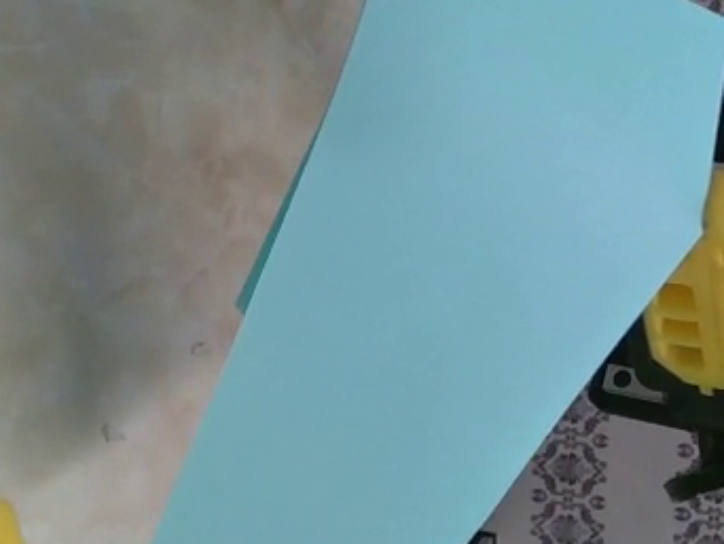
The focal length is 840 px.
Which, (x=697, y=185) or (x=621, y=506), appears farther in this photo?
(x=621, y=506)

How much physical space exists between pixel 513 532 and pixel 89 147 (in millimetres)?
679

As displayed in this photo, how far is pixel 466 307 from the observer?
173 mm

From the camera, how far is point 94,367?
0.263m

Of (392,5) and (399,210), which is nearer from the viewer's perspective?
(392,5)

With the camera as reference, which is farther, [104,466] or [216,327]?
[216,327]

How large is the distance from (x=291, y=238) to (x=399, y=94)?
0.112 ft

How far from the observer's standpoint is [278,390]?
179 millimetres

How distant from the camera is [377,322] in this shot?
0.563 ft

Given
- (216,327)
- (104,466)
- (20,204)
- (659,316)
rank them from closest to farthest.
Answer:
(659,316)
(20,204)
(104,466)
(216,327)

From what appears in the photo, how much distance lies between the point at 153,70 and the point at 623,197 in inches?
6.93

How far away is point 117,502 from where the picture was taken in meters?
0.277

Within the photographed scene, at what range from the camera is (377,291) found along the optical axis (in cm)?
16.7

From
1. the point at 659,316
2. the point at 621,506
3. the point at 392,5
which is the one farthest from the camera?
the point at 621,506

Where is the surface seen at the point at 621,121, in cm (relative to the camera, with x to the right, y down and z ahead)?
(5.0, -2.9, 15.7)

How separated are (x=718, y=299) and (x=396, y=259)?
0.082 meters

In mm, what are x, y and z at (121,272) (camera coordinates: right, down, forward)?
(-76, 0, 272)

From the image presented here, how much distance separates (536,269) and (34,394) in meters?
0.150

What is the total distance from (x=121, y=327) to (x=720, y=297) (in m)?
0.182

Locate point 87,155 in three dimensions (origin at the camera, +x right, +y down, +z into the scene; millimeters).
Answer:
(-82, -35, 254)

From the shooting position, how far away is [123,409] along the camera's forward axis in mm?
278

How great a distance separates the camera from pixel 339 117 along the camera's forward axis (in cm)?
14.5

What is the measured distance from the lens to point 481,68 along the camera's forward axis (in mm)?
143
